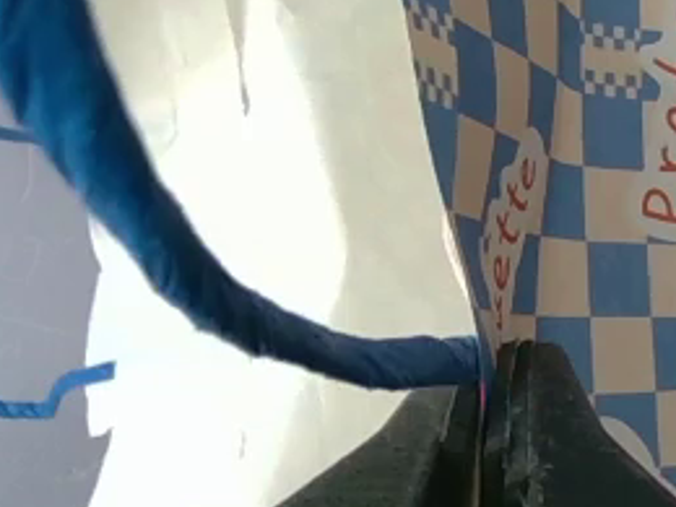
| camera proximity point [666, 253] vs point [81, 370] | Point [666, 253] |
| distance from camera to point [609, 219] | 19 centimetres |
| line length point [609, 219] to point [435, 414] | 8 centimetres |
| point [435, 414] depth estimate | 11 centimetres |
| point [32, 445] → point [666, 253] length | 55 centimetres |
